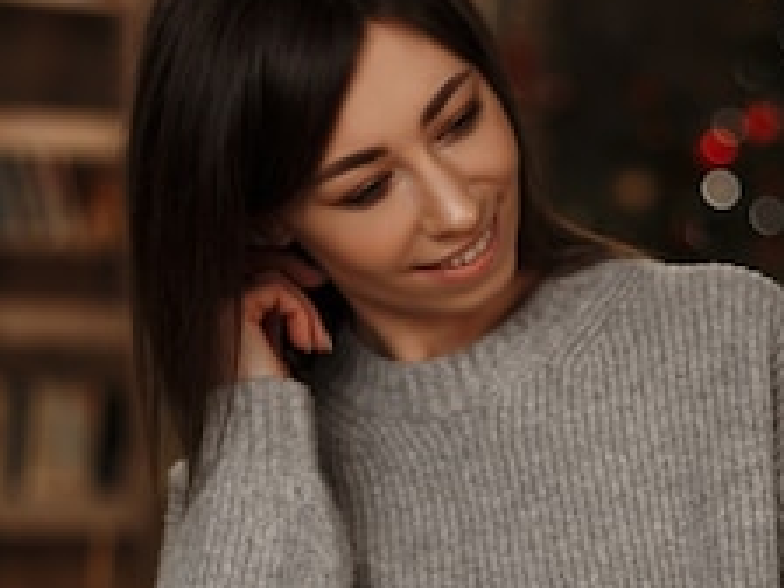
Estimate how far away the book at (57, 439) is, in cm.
551.6
